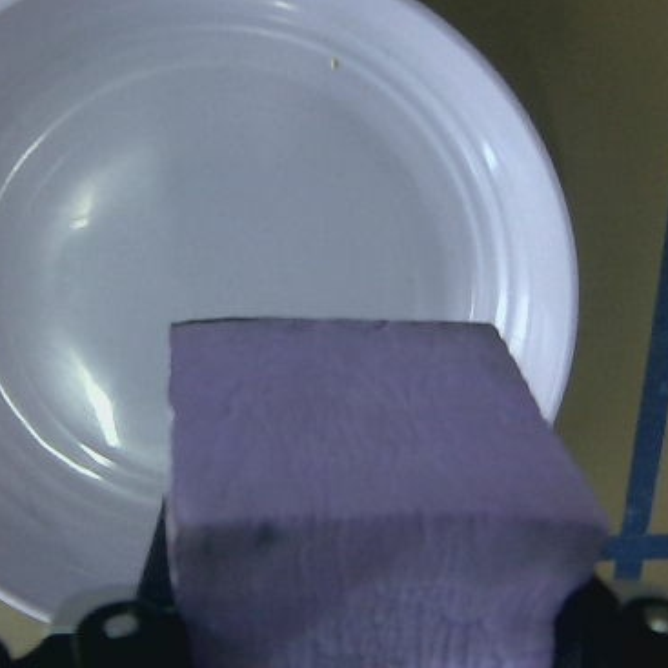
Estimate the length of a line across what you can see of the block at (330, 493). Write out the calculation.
Real size ≈ 6.1 cm
Opposite edges: (170, 493), (592, 493)
Apparent size = 592 − 170 = 422 px
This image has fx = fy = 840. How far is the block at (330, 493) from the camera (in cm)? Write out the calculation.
Depth = focal length × real size ÷ apparent size = 840 × 6.1 ÷ 422 = 12.1 cm
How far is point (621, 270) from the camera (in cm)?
26.2
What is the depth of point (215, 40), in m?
0.226
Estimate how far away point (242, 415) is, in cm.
13.4
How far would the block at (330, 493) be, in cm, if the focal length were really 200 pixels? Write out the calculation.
Depth = focal length × real size ÷ apparent size = 200 × 6.1 ÷ 422 = 2.9 cm
